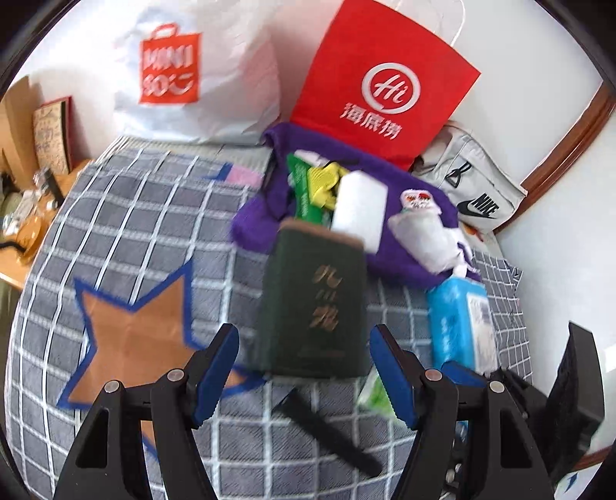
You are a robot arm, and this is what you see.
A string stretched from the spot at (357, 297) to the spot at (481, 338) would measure 19 cm.
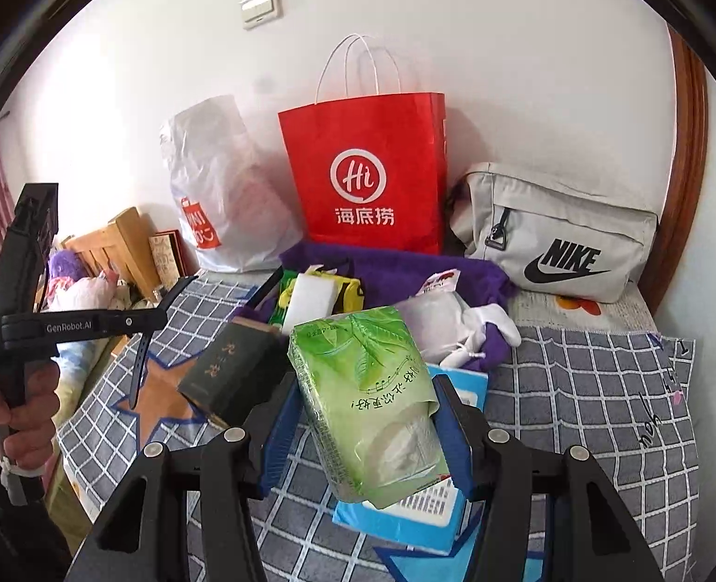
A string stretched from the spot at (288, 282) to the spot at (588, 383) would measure 44 cm.
